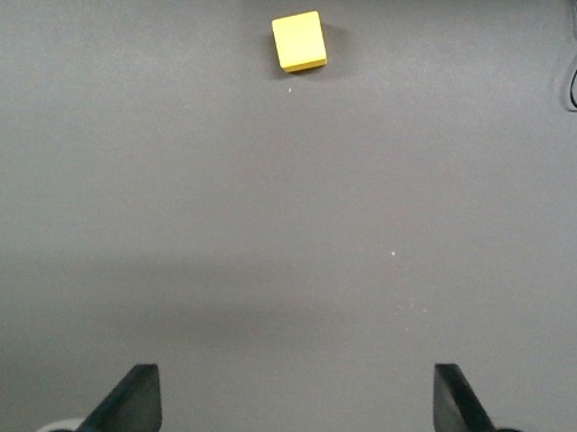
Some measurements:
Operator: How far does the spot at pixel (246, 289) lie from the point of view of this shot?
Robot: ~59.9 cm
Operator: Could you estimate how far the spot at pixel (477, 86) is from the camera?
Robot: ~53.3 cm
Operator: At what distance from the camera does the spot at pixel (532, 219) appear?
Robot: ~55.2 cm
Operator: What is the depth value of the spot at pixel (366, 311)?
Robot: ~59.0 cm
